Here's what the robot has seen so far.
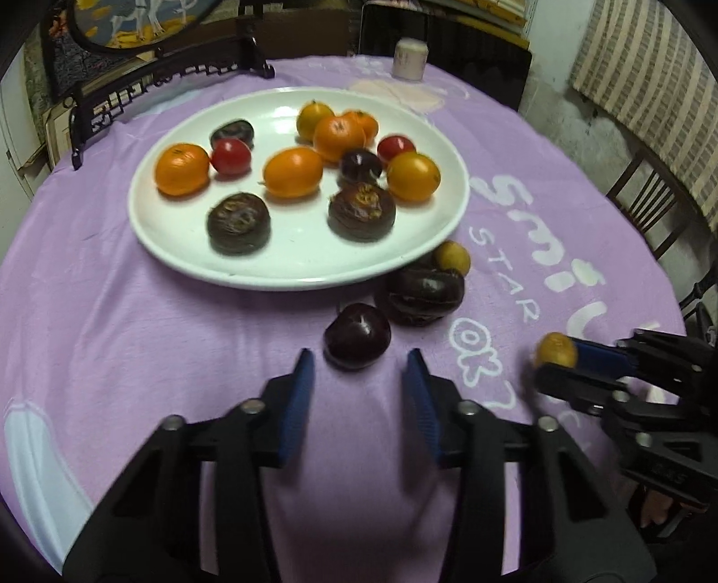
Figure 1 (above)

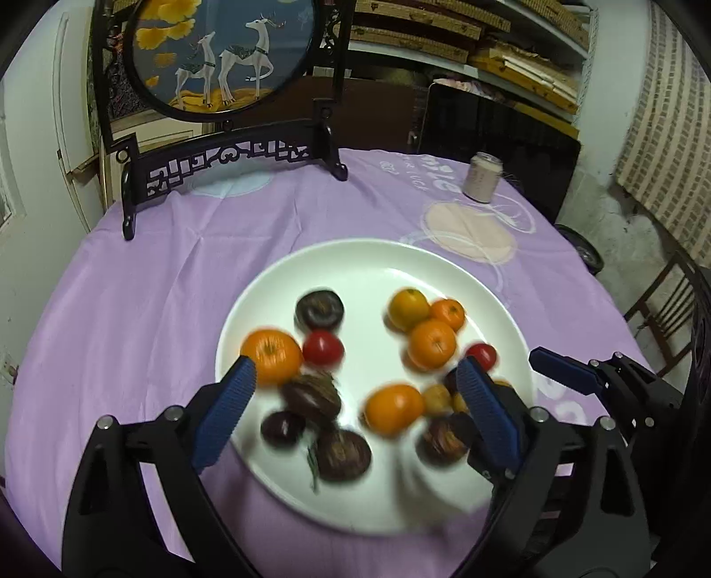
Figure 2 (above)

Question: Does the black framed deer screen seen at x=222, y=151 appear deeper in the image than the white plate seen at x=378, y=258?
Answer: Yes.

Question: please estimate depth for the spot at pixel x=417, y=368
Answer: About 21.5 cm.

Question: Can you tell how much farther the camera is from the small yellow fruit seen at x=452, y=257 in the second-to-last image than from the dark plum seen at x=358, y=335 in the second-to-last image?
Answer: About 3.6 cm.

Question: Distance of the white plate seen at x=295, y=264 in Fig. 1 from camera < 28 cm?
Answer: Yes.

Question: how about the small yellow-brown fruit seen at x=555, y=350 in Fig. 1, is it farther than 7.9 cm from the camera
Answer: Yes.

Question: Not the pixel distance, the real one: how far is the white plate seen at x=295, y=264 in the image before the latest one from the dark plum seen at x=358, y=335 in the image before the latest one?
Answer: About 5.8 cm.

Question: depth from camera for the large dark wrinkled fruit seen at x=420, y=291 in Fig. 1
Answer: About 12.4 cm.

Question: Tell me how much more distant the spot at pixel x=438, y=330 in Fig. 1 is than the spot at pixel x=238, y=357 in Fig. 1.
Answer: About 2.2 cm.

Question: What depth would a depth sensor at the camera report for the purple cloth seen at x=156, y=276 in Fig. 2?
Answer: About 25.2 cm.

